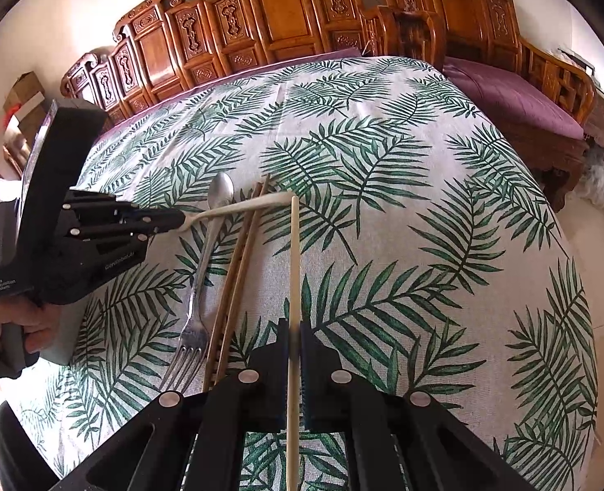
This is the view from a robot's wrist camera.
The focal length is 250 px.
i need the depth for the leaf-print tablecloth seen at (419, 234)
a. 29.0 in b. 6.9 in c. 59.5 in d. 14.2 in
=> b.
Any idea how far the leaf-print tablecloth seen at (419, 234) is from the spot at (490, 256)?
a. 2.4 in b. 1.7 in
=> a.
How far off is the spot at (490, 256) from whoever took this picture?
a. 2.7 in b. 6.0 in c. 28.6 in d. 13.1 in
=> b.
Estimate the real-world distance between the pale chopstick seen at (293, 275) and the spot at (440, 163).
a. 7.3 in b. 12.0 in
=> a.
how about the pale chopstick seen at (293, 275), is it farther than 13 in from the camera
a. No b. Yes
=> a.
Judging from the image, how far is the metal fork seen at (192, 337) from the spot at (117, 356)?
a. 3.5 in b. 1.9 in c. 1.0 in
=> a.
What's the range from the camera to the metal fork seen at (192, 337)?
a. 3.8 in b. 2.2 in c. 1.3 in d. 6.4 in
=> d.
